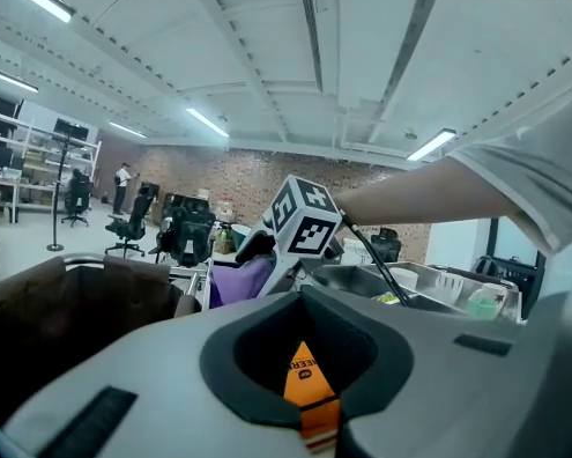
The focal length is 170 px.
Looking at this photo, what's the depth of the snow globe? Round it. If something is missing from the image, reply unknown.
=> unknown
Find a purple cloth and give the pixel. If something is missing from the image, reply unknown.
=> (x=234, y=282)
What depth would a depth sensor at the camera report for the surface at (x=146, y=207)? Round it.
=> I'd estimate 238 centimeters.
